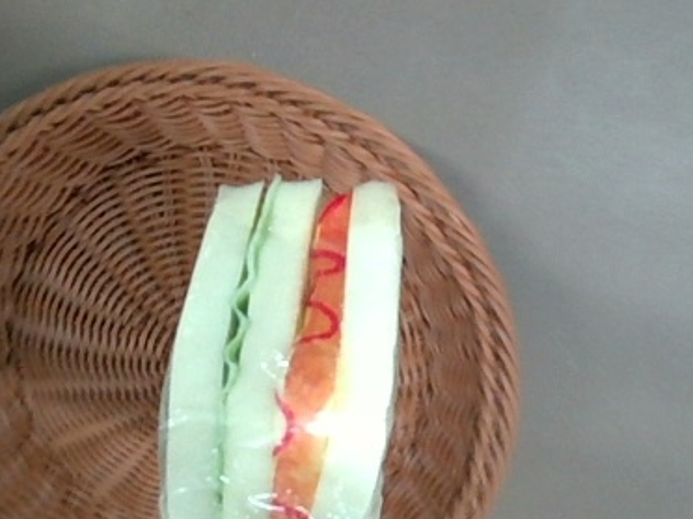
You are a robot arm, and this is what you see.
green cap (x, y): not visible
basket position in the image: [41, 332]
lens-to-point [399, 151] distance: 0.298 meters
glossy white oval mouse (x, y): can't see any glossy white oval mouse
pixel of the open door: no open door in view
